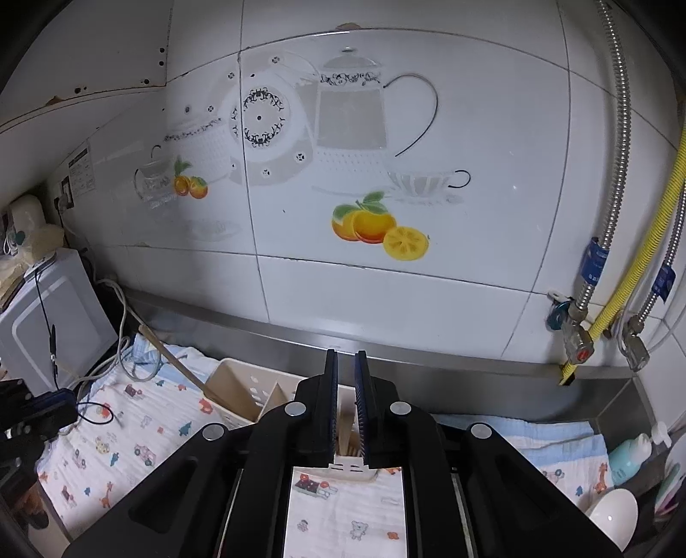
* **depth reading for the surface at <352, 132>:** 21cm
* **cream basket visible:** yep
